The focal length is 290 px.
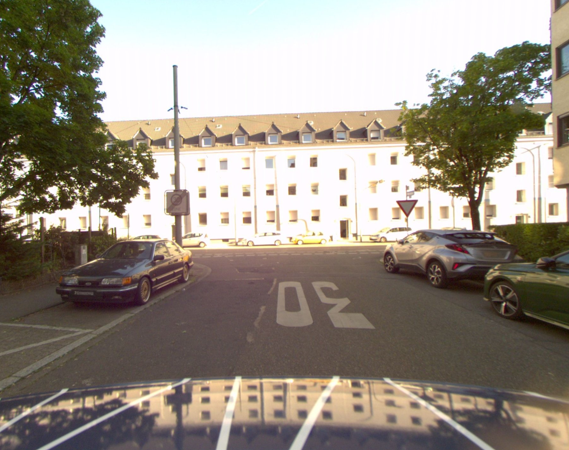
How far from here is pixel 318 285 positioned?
8812 millimetres

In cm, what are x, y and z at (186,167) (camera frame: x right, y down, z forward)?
(-1146, -663, 3184)

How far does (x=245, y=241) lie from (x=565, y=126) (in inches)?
881

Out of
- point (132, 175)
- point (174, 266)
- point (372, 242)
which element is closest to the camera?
point (174, 266)

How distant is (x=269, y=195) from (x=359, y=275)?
1103 inches

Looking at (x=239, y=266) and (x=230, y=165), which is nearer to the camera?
(x=239, y=266)

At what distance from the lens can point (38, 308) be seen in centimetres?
568

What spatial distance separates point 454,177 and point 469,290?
10.0 m

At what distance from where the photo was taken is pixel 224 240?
3264cm

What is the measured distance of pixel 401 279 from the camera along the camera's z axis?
33.9 ft

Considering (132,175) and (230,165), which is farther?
(230,165)

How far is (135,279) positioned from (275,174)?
28.3 m

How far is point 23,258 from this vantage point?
6565mm

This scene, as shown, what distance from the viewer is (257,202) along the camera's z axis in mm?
32716

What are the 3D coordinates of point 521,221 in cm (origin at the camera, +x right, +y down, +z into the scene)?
(2572, -34, 3700)

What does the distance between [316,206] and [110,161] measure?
2570cm

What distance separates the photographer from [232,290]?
8.00 m

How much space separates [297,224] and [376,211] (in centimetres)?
908

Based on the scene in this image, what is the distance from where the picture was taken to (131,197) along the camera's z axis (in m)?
10.2

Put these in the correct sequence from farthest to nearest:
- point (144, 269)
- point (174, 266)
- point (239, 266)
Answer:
1. point (239, 266)
2. point (174, 266)
3. point (144, 269)

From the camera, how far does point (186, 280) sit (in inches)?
345

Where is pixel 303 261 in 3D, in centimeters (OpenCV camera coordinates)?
(79, 182, 1475)
